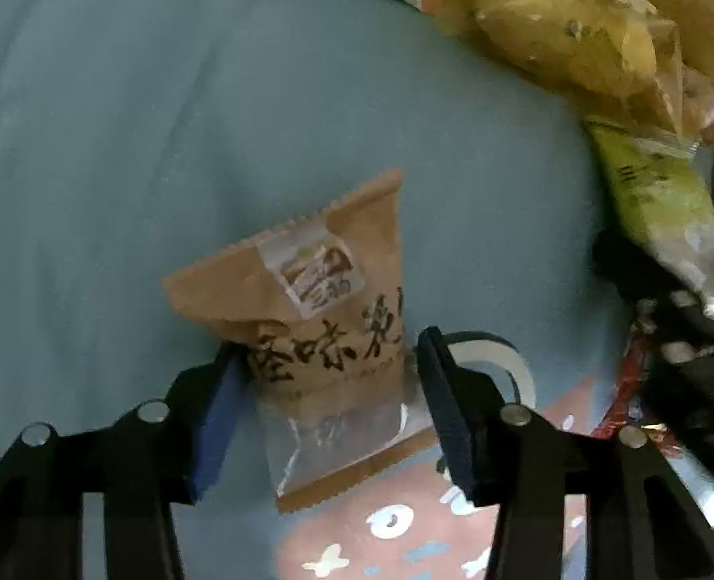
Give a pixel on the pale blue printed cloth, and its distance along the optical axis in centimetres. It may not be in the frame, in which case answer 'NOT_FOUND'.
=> x=31, y=106, 8.4 centimetres
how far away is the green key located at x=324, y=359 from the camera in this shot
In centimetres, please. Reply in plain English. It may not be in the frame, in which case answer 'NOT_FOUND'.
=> NOT_FOUND
